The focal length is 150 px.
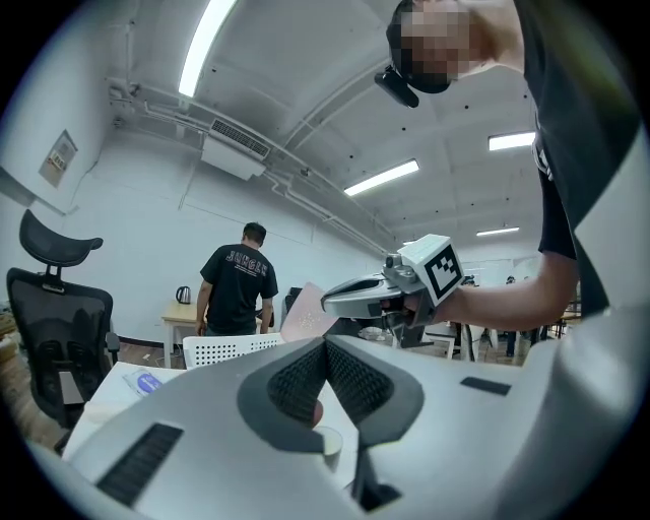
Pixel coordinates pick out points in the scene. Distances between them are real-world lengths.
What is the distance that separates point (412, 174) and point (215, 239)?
13.390ft

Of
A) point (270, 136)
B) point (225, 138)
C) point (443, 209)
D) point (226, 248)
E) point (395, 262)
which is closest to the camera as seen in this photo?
point (395, 262)

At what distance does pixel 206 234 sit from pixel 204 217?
268 mm

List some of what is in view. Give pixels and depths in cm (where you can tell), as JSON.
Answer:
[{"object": "blue-labelled packet", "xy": [148, 382]}, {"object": "white counter", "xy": [111, 380]}, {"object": "black office chair", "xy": [59, 326]}, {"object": "black T-shirt", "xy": [235, 288], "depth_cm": 91.7}, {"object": "pink cup", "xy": [308, 315]}, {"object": "white basket", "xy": [235, 349], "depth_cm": 41.8}]

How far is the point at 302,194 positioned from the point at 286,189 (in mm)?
426

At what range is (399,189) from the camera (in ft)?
11.245

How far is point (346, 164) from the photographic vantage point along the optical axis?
285.6 centimetres

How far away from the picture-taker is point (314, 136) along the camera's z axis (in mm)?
2258

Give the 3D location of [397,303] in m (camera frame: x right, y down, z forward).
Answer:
(0.095, 0.057, 0.187)

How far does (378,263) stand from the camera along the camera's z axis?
6.007 metres

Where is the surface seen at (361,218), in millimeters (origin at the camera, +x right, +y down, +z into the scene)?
(1084, -1254, 4481)

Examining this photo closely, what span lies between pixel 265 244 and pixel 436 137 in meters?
3.675

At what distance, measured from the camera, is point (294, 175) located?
2580mm

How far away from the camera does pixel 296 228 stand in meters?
3.325

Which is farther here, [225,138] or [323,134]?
[323,134]

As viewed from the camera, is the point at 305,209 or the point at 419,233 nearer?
the point at 305,209

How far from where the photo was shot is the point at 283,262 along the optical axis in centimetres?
305.2

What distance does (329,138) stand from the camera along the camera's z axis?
7.500 feet
